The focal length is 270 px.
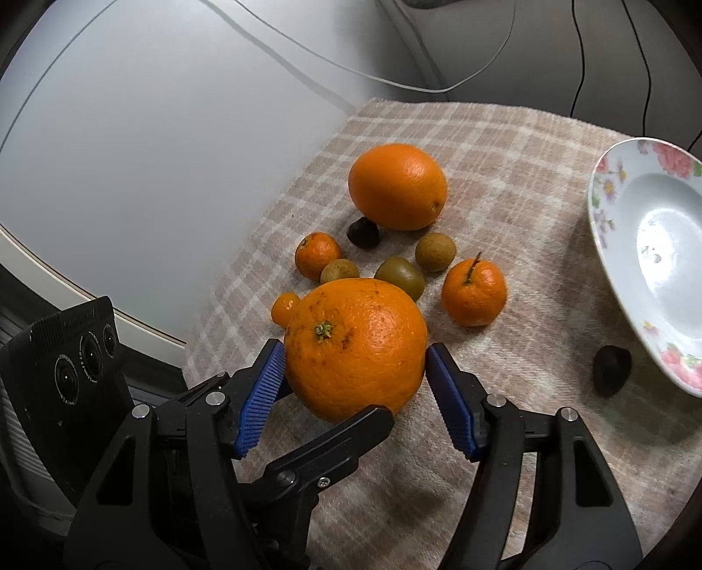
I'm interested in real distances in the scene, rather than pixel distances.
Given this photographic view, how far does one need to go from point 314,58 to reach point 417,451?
0.440 m

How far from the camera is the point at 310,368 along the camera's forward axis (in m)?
0.105

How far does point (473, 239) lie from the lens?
17.2cm

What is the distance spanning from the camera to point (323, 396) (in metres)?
0.102

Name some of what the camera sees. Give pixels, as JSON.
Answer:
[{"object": "plate", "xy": [614, 246]}]

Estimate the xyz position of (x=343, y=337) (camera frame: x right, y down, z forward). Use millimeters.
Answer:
(-4, 24, 105)

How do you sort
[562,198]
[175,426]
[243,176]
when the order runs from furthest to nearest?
1. [243,176]
2. [562,198]
3. [175,426]

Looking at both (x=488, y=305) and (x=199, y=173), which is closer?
(x=488, y=305)

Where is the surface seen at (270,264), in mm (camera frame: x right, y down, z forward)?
(-86, -13, 273)

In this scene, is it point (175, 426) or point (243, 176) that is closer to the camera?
point (175, 426)

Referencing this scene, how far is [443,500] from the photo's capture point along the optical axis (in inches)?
3.93

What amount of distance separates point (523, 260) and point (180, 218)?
1.142 feet

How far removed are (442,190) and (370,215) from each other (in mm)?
55

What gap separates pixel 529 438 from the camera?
58 millimetres

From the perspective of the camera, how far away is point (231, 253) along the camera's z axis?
33.8 centimetres

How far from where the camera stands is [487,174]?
190mm

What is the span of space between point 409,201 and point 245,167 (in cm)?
23.5

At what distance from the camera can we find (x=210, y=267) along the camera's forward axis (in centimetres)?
32.7
